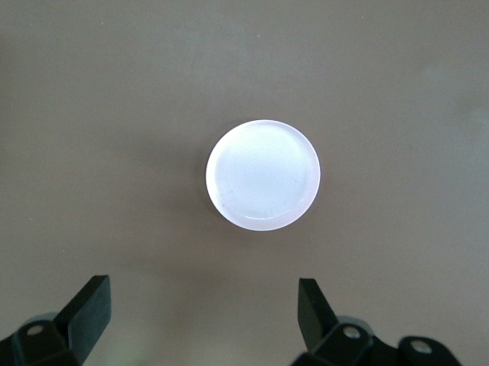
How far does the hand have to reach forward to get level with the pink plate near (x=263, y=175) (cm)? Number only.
37.3

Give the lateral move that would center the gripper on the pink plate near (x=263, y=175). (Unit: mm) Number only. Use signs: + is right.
72

